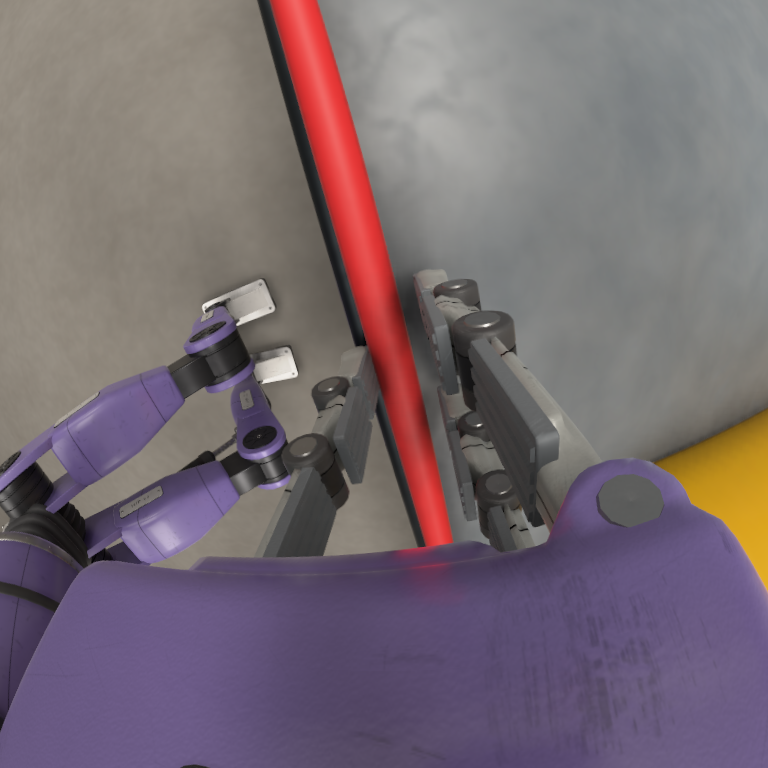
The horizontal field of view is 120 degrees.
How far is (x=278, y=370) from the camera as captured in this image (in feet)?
3.360

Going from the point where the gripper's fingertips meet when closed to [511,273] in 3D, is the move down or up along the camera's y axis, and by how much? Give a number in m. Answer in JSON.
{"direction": "up", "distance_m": 0.052}

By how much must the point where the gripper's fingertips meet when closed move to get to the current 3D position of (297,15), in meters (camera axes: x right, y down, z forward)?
(-0.039, -0.133, -0.065)

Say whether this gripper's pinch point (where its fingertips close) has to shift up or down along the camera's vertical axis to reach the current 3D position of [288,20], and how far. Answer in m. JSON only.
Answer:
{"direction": "up", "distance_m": 0.132}

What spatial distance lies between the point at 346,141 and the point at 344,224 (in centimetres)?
3.2

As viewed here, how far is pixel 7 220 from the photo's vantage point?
72.0 cm

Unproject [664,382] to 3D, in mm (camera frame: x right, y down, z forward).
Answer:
(190, -1, 197)

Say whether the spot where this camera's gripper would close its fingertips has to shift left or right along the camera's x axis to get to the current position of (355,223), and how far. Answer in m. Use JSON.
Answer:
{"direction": "left", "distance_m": 0.018}

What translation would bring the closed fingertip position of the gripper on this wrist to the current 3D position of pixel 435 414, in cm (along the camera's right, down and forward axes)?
(2.0, 1.8, 5.3)

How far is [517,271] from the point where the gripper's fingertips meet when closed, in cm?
7.9

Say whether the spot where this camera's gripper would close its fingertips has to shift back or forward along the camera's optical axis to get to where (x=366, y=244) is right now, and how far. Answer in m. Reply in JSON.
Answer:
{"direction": "back", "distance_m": 0.019}

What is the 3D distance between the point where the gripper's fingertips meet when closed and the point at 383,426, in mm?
52

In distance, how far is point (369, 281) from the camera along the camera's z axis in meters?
0.134

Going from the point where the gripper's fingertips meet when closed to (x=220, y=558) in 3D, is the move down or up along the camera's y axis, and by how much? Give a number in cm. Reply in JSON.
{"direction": "down", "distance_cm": 2.7}

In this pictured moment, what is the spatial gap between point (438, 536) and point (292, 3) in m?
0.272

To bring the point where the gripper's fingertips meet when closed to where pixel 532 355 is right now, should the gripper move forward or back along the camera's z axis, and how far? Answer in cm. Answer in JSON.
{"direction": "forward", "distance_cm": 3.8}

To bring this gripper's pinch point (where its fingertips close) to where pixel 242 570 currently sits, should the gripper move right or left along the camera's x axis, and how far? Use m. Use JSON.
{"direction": "left", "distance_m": 0.027}

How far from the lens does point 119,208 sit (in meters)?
0.789

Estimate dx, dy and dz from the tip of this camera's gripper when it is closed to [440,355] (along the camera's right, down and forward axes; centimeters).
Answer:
(0.6, -0.6, -5.6)
